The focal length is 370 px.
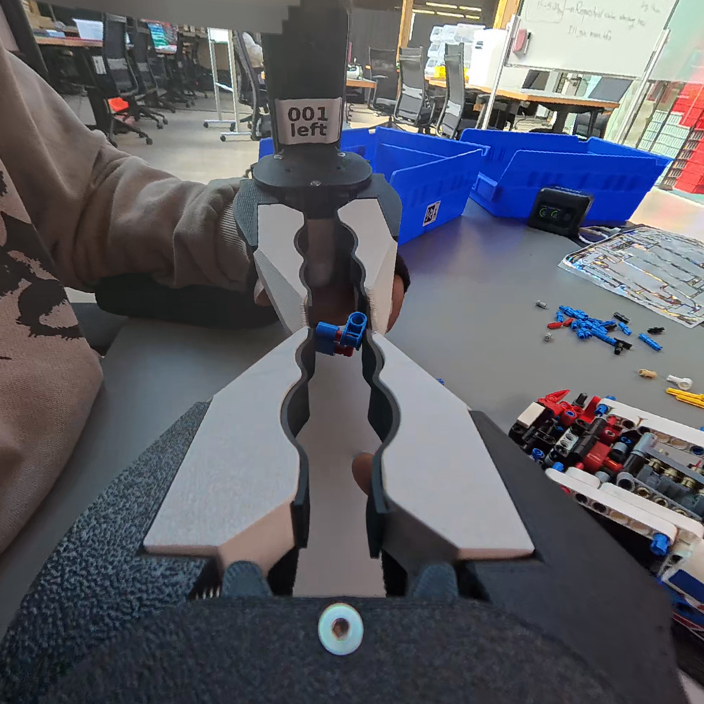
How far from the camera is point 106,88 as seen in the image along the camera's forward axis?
3651 mm

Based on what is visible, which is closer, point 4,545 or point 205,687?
point 205,687

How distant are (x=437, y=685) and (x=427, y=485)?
0.109ft

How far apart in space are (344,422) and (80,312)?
280 mm

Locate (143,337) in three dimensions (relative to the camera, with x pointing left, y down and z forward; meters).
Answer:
(0.178, -0.012, 0.316)

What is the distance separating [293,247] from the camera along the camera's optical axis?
187 mm

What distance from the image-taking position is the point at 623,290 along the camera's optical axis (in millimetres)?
451

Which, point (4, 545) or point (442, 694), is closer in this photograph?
point (442, 694)

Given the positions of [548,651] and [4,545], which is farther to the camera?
[4,545]

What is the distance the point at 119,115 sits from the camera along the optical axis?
4.16 metres

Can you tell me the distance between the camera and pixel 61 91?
3832 mm

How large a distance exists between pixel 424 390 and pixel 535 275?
44.3cm

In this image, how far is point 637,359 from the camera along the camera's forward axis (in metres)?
0.35

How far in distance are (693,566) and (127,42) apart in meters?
5.38

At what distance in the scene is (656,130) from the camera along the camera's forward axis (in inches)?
174.34

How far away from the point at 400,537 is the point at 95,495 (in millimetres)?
202

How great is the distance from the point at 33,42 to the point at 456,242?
66.7cm

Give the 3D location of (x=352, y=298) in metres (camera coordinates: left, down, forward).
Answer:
(-0.001, -0.034, 0.247)

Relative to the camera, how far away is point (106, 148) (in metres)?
0.33

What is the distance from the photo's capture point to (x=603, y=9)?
93.84 inches

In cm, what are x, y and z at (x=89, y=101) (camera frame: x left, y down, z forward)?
(279.1, -265.1, 404.7)
